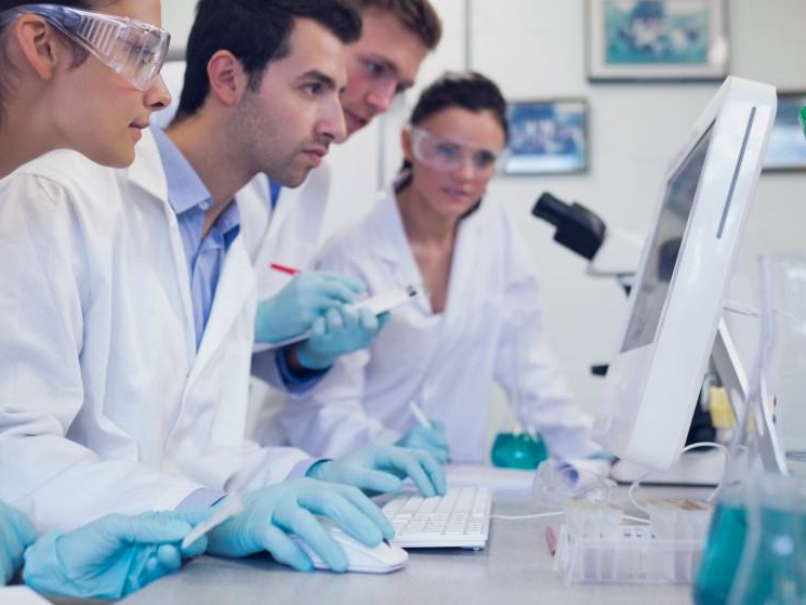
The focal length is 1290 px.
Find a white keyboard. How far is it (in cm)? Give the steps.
Position in the image: (440, 517)
Edges: (388, 520), (489, 515)
Size in pixels = √((489 − 388)² + (520 − 515)²) = 101 px
True size ≈ 11.0 cm
Depth = focal length × true size / size in pixels = 1290 × 11.0 / 101 = 140.5 cm
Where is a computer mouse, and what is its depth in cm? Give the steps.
Position in the image: (359, 552)
Edges: (291, 538), (406, 563)
Size in pixels = √((406 − 291)² + (563 − 538)²) = 118 px
True size ≈ 11.1 cm
Depth = focal length × true size / size in pixels = 1290 × 11.1 / 118 = 121.3 cm
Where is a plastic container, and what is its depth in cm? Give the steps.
Position in the image: (631, 543)
Edges: (557, 549), (704, 538)
Size in pixels = √((704 − 557)² + (549 − 538)²) = 147 px
True size ≈ 13.5 cm
Depth = focal length × true size / size in pixels = 1290 × 13.5 / 147 = 118.5 cm
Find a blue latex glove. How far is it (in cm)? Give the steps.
Position in the image: (300, 522)
Edges: (207, 536), (384, 517)
Size in pixels = √((384 − 207)² + (536 − 517)²) = 178 px
True size ≈ 17.4 cm
Depth = focal length × true size / size in pixels = 1290 × 17.4 / 178 = 126.1 cm
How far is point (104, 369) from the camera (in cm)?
159.3
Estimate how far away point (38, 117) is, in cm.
148.7
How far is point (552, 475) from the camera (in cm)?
166.7
